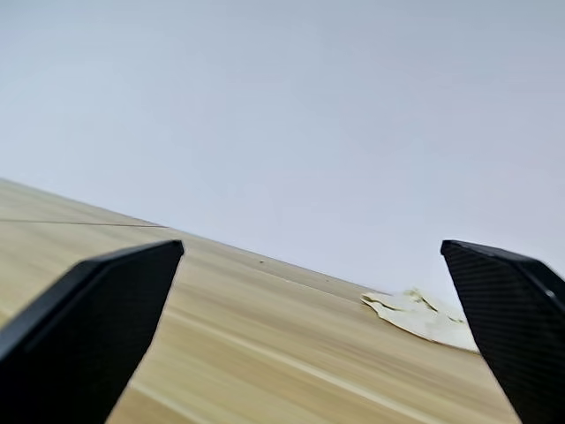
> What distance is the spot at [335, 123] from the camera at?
64.1 cm from the camera.
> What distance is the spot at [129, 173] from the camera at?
78.0 cm from the camera.
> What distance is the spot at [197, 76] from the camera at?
69.8 cm from the camera.
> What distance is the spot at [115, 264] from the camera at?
6.1 cm from the camera.
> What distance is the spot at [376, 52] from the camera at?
59.7 cm from the camera.
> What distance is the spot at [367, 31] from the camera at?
59.6 cm from the camera.
